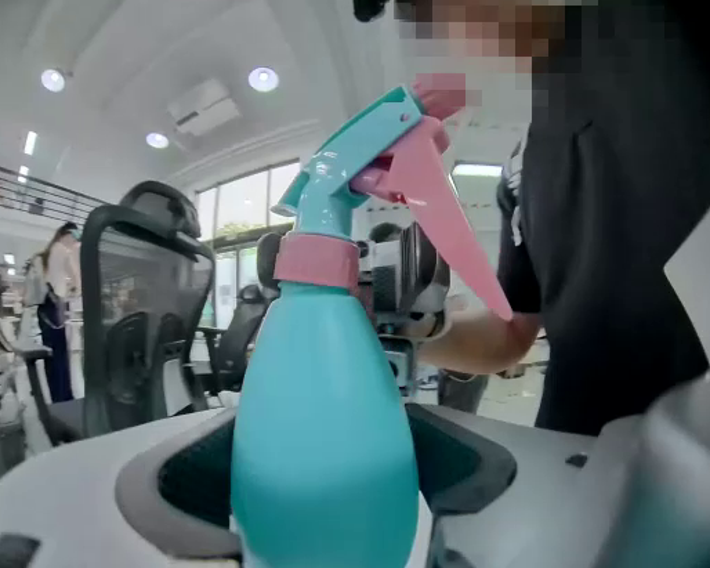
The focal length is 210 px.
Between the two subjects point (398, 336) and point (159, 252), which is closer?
point (398, 336)

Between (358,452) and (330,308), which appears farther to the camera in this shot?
(330,308)

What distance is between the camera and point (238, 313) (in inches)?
56.63

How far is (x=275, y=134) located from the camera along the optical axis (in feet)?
12.469

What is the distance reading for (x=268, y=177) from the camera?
4.370m

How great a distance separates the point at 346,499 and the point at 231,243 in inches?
207.23

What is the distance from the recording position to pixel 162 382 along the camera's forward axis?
37.2 centimetres

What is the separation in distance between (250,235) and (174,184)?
2.777 meters

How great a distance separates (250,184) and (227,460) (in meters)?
5.603

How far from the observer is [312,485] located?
0.178 feet

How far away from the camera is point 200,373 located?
2.919 ft

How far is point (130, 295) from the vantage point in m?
0.335

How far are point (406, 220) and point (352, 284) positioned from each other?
3997 mm

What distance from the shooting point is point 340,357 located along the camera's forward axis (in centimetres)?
8.1

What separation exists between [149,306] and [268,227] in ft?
14.183

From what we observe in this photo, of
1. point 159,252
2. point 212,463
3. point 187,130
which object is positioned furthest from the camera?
point 187,130

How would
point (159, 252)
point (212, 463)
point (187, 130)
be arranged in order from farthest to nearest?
point (187, 130) → point (159, 252) → point (212, 463)

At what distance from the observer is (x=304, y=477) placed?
2.19 inches

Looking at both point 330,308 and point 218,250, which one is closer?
point 330,308

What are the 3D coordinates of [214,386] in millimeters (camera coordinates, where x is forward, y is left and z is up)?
(922, 783, -574)

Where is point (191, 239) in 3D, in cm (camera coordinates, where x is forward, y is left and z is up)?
(48.6, 46.2, 14.1)

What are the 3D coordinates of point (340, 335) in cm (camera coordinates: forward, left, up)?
(8.7, 0.6, -2.2)

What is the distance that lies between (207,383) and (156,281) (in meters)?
0.816
